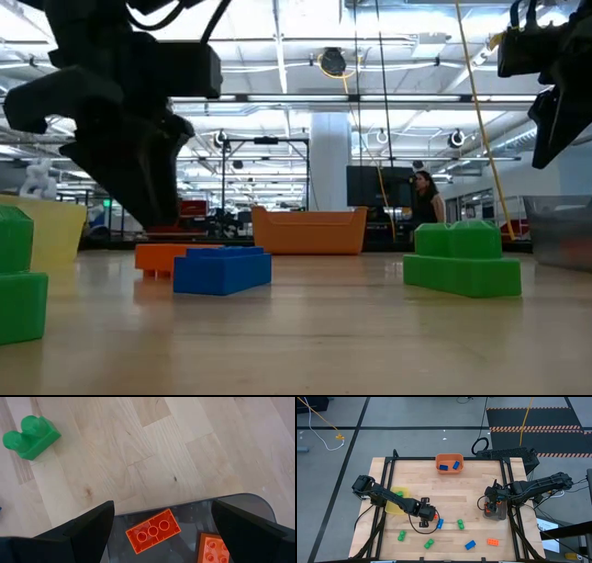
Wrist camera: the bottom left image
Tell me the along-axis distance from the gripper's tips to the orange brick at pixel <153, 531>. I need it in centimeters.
Around 5.7 centimetres.

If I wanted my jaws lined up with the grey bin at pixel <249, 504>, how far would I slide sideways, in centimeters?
12.9 centimetres right.

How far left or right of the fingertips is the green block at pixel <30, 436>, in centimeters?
17.4 centimetres left.

